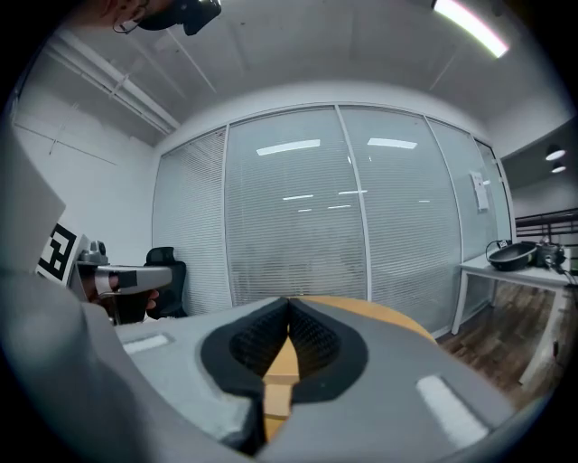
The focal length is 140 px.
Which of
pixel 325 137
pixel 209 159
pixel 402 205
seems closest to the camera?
pixel 402 205

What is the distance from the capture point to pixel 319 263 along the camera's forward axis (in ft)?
3.143

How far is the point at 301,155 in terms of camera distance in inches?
40.49

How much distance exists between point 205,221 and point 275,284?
81.3cm

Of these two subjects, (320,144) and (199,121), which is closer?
(320,144)

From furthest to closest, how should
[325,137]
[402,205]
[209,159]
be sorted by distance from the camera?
1. [209,159]
2. [325,137]
3. [402,205]

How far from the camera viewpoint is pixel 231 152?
1115 millimetres

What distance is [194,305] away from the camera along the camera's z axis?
1.065 metres

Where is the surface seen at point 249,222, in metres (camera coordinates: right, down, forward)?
(-0.322, -0.057, 1.045)

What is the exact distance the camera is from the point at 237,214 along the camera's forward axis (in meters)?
1.063

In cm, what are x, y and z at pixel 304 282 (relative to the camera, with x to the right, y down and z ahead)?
(10.4, 39.2, 96.2)

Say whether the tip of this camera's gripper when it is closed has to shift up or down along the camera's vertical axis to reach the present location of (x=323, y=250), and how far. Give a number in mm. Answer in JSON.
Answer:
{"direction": "down", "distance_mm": 103}

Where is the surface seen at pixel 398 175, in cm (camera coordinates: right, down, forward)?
(89.3, -44.1, 91.3)

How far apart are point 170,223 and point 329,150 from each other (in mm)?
1678

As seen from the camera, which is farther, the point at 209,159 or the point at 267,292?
the point at 209,159

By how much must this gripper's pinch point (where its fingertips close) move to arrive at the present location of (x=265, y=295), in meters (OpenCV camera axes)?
(-0.185, 0.460, 0.885)

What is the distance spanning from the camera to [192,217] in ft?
3.647

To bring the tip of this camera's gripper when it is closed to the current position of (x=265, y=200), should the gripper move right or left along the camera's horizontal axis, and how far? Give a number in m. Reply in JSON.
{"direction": "left", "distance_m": 0.186}

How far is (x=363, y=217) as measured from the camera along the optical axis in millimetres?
933

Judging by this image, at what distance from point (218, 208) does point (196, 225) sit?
0.917ft

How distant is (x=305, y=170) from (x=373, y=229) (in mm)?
682

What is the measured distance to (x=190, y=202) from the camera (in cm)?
112.7

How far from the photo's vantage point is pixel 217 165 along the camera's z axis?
1.115m

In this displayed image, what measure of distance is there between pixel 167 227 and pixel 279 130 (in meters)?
1.482

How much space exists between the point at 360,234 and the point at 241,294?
40.91 inches

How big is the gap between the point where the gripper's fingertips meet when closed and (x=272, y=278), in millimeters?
951

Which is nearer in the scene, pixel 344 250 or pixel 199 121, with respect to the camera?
pixel 344 250
